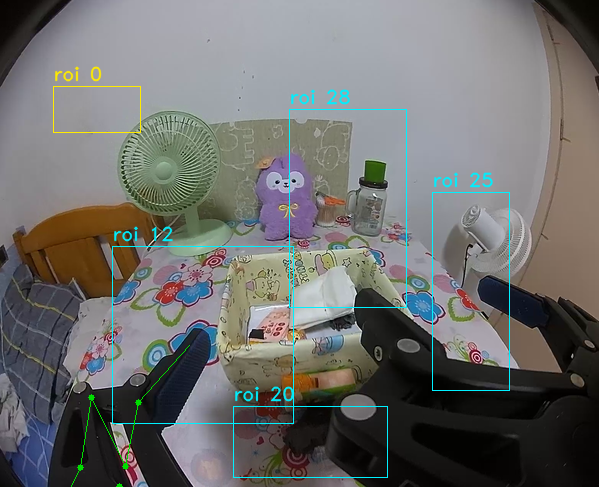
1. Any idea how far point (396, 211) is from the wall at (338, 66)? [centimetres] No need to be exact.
49
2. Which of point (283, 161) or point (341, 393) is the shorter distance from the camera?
point (341, 393)
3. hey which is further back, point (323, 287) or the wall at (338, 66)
wall at (338, 66)
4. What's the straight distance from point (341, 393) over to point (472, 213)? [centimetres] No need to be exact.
72
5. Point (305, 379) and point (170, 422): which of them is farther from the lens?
point (305, 379)
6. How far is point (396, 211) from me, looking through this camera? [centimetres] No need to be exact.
72
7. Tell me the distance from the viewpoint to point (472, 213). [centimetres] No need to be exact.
62
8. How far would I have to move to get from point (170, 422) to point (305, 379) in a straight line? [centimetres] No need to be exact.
17
